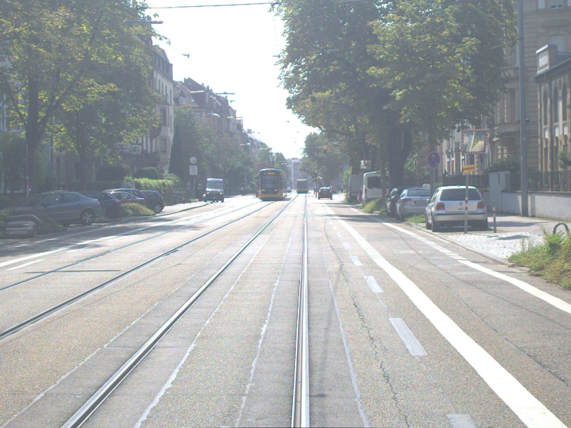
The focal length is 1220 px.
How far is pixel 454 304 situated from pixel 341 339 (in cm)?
390

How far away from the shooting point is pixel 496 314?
47.5 ft

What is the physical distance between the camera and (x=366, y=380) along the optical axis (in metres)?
9.67

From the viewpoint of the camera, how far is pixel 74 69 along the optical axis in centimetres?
4848

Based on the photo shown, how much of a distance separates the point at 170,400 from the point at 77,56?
138 ft

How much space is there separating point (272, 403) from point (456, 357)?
2793 mm

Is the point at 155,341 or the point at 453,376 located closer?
the point at 453,376

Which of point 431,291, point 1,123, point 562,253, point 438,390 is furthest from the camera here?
point 1,123

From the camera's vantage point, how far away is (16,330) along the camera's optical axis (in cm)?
1321

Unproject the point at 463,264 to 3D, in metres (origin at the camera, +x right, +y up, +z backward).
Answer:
(3.44, -0.97, -23.58)

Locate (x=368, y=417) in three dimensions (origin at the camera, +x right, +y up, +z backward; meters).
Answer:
(0.55, -1.35, -8.18)

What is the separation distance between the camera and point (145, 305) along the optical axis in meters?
15.5

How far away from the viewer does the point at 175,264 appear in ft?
75.3

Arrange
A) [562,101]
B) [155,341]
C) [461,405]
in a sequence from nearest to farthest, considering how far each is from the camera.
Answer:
[461,405], [155,341], [562,101]

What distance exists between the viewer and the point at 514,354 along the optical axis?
1131 centimetres

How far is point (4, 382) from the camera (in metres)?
9.75

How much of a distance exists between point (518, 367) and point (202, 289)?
26.5 feet

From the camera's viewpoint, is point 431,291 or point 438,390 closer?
point 438,390

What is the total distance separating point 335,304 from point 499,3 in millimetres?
48485

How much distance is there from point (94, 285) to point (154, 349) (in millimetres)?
7220

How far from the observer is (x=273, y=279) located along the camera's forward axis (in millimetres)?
19322

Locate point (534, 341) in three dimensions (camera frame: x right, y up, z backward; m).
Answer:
(2.49, -1.26, -12.20)

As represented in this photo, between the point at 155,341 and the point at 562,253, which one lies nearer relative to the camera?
the point at 155,341
